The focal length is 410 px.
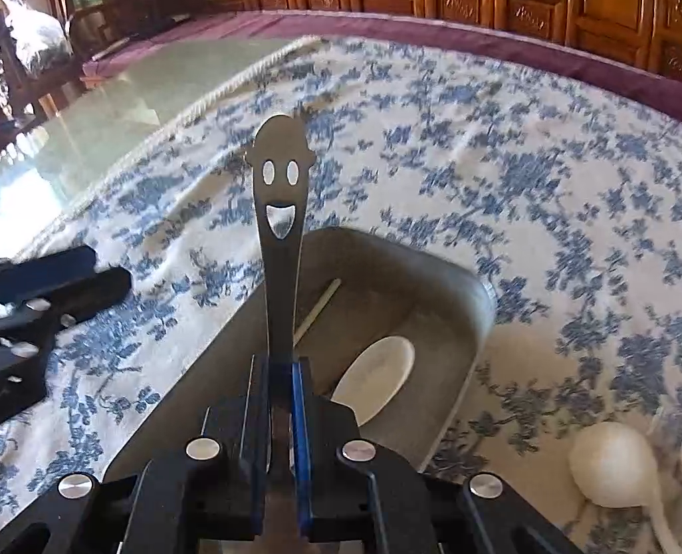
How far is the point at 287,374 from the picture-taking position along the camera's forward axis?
0.118 m

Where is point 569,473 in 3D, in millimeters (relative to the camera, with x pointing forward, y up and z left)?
(191, -112, -137)

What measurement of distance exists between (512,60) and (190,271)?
910 millimetres

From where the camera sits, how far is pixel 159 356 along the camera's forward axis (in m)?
0.261

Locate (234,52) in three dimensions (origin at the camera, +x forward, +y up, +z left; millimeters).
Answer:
(663, 420, 185)

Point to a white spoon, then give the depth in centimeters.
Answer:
[379, 366], 22.5 centimeters

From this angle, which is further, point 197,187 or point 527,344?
point 197,187

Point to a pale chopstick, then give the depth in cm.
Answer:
(316,313), 27.1 cm

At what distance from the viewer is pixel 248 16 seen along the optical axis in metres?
1.293

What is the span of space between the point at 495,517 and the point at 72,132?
2.389ft

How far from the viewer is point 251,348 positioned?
233 mm

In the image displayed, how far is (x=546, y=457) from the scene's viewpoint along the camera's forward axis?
200 millimetres

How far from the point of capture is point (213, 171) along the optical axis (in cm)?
38.9

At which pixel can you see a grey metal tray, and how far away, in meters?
[468,300], 0.231 meters

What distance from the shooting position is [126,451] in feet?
0.541

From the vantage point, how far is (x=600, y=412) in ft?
0.693

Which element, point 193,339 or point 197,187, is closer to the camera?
point 193,339

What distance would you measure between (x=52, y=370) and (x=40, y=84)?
5.467 ft

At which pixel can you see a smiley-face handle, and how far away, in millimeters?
[280, 193], 109 millimeters

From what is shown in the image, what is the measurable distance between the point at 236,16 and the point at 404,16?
2.174ft

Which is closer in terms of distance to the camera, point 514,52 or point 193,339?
point 193,339
